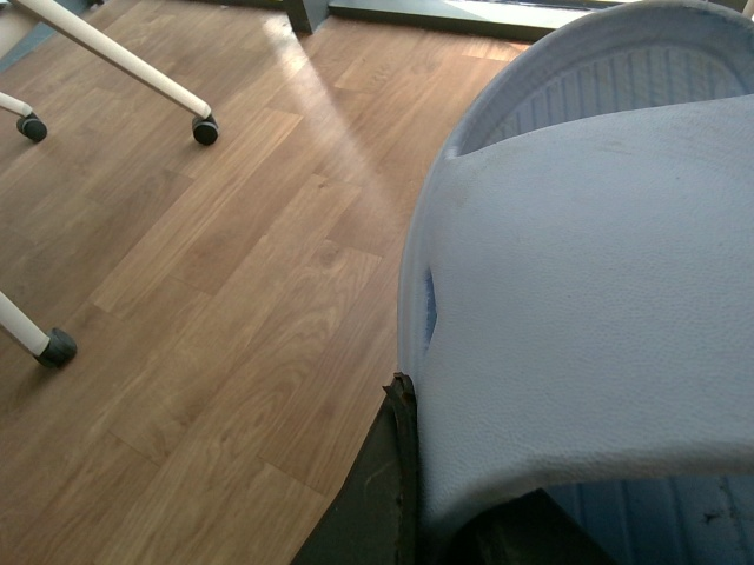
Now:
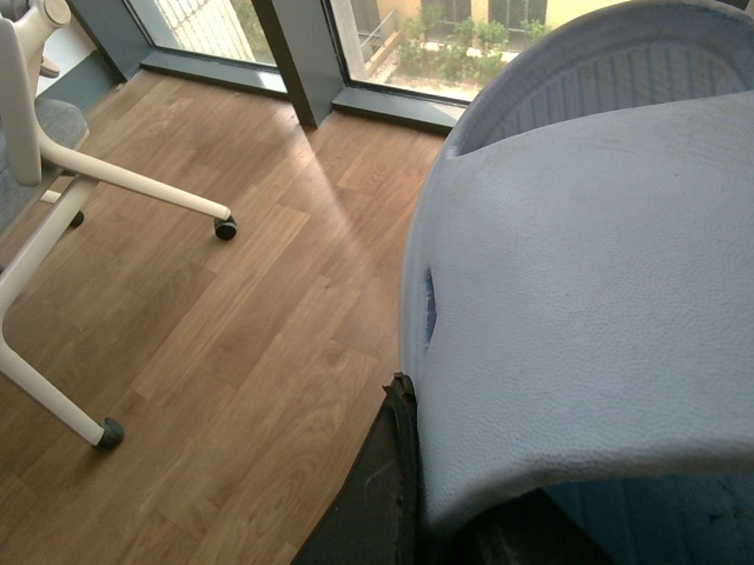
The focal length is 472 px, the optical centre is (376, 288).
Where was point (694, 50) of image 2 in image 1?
moved
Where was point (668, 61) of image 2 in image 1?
moved
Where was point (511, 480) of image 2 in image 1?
on the gripper
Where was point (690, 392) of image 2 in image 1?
on the gripper
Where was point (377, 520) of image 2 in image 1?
on the gripper
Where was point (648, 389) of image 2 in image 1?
on the gripper
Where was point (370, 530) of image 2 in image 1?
on the gripper
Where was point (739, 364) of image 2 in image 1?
on the gripper
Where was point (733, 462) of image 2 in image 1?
on the gripper
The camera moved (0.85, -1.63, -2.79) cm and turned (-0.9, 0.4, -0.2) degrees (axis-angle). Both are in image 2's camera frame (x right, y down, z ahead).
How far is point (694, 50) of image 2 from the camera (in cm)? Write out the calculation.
Same point in image 1: it moved, so can't triangulate
Depth ~ 12.6 cm
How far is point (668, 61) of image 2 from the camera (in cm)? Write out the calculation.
Same point in image 1: it moved, so can't triangulate
Depth ~ 12.8 cm
